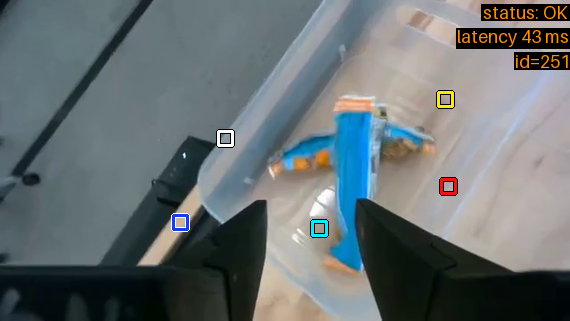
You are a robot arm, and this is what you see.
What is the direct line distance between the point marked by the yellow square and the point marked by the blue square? The distance separating the point marked by the yellow square and the point marked by the blue square is roughly 25.5 cm.
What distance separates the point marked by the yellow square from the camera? The estimated depth of the point marked by the yellow square from the camera is 24.5 cm.
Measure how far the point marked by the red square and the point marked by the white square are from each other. A string stretched from the point marked by the red square to the point marked by the white square would measure 17.8 cm.
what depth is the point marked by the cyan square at The distance between the lens and the point marked by the cyan square is 24.4 cm.
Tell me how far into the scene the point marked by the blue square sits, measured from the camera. The point marked by the blue square has a depth from the camera of 25.7 cm.
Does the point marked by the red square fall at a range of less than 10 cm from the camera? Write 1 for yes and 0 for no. 0
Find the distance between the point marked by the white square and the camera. In camera coordinates, the point marked by the white square has a depth of 20.2 cm.
